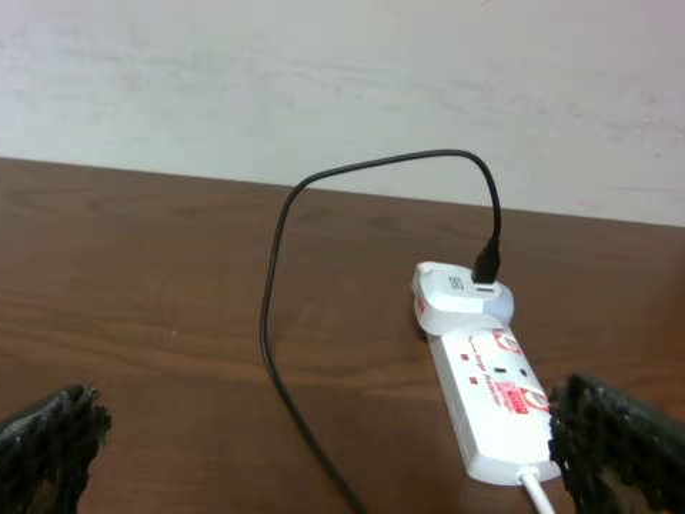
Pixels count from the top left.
Query: which of point column 154, row 266 and point column 483, row 29 does the camera see from farther away
Result: Point column 483, row 29
Query: Based on this photo, what's the distance between point column 311, row 261 and point column 607, row 430?
Result: ~388 mm
Query: What depth does the camera see point column 311, row 261 at?
Result: ~460 mm
Query: What is the depth value of point column 534, row 459?
Result: ~271 mm
